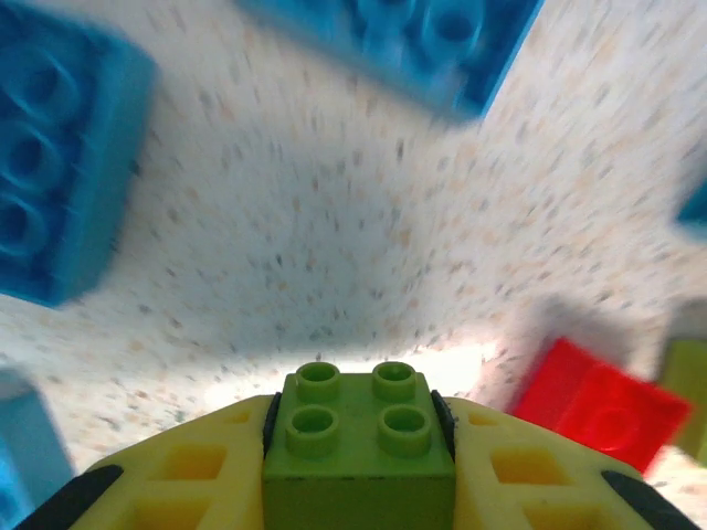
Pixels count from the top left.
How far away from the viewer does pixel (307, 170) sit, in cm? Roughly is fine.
Approximately 12 centimetres

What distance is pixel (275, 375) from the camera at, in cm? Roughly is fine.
Approximately 13 centimetres

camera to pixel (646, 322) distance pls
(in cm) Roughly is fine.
Approximately 13 centimetres

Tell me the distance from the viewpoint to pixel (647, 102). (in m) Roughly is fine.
Approximately 0.12 metres

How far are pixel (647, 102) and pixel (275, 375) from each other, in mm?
Approximately 134 millimetres

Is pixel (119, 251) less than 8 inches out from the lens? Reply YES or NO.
YES

